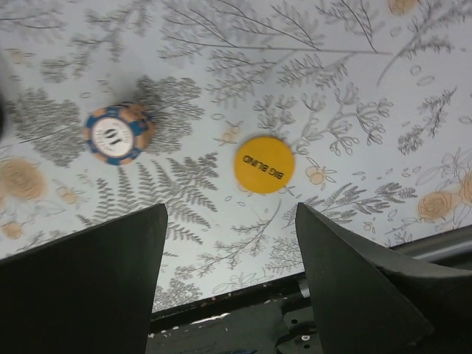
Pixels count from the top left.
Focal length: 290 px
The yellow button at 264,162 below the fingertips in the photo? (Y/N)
N
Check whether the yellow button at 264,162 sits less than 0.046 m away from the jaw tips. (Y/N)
N
